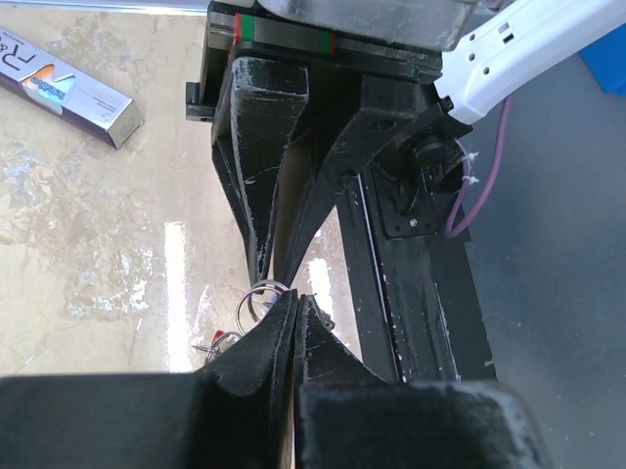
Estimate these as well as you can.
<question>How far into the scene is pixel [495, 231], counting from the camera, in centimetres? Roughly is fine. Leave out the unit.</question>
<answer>49</answer>
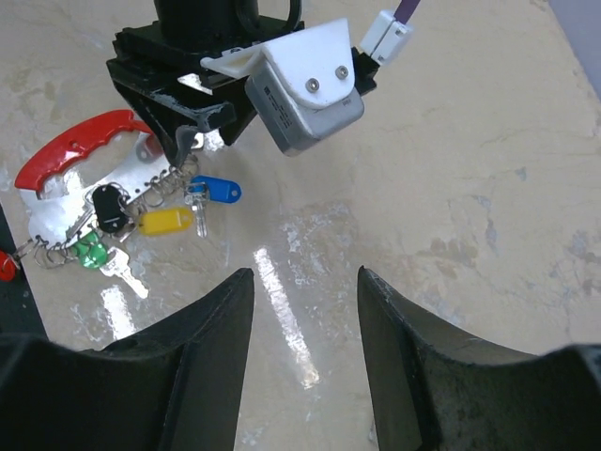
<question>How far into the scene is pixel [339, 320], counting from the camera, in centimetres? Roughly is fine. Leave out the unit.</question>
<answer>36</answer>
